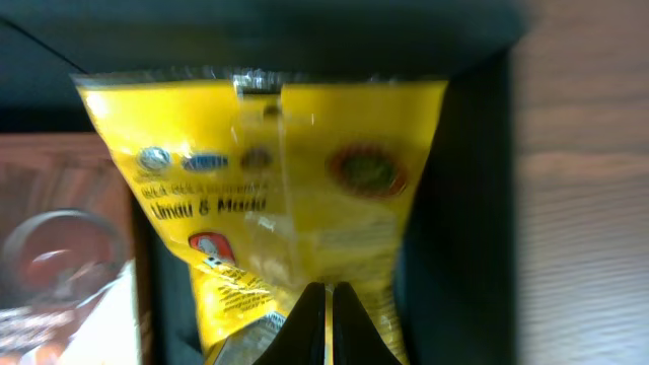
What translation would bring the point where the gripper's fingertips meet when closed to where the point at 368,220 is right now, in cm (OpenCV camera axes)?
(1.7, -1.9, 3.5)

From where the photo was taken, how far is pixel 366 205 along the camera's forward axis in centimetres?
13.0

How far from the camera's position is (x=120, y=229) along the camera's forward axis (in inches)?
4.44

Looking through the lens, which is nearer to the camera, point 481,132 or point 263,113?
point 263,113

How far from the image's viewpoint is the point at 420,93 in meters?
0.13

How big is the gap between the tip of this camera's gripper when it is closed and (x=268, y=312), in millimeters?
42

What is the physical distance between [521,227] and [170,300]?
0.597 ft

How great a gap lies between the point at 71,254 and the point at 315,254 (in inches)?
3.27

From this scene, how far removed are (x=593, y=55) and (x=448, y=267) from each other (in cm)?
15.0

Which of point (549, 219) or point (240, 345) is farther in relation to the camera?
point (549, 219)

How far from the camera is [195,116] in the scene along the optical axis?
0.374ft

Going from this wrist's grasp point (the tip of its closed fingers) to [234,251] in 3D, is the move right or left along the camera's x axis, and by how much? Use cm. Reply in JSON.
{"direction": "left", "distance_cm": 3.3}

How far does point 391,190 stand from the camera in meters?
0.13

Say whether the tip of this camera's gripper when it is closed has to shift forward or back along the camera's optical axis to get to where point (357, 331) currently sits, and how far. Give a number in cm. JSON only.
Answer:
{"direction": "back", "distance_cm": 3.1}

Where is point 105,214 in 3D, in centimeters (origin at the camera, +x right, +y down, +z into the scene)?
(-7.6, 1.1, 11.2)

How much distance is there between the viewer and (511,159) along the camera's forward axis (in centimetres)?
17.9

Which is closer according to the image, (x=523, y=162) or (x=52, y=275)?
(x=52, y=275)

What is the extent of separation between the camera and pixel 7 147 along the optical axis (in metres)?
0.11

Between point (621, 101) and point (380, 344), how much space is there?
8.90 inches

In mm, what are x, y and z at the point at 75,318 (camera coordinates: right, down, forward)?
(-84, 46, 109)

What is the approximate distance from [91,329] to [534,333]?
0.21 m

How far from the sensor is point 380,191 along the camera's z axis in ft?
0.43

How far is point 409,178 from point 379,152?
18mm

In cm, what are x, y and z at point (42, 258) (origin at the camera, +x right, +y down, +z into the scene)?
(-9.4, 2.5, 10.8)

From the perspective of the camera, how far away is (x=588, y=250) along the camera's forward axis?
192mm
